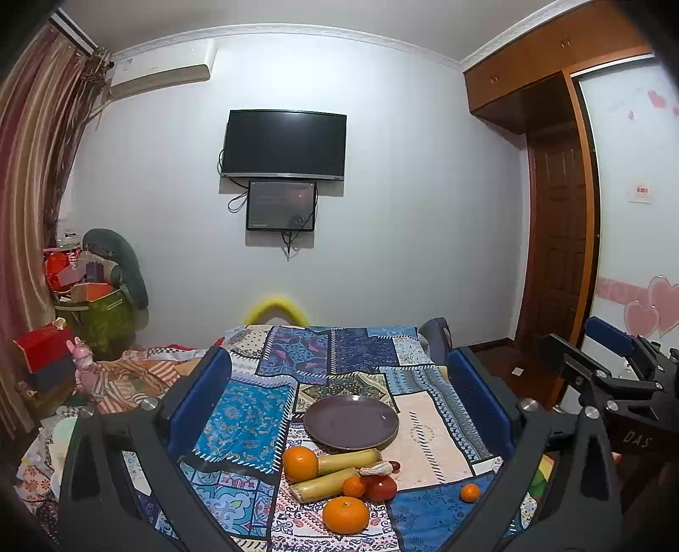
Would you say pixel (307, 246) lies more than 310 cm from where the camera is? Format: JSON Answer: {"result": false}
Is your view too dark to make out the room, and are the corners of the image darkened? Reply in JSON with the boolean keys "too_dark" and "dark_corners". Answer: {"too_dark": false, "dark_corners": true}
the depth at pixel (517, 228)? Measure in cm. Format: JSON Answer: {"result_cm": 192}
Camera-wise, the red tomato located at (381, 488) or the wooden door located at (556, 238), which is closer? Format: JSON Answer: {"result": "red tomato"}
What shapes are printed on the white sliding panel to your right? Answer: Pink hearts
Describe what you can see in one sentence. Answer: I see a room with a screen mounted on a pale wall, and in front of me a cloth-covered surface holding an empty plate and some orange fruits and other produce, with black and blue robotic grippers on either side.
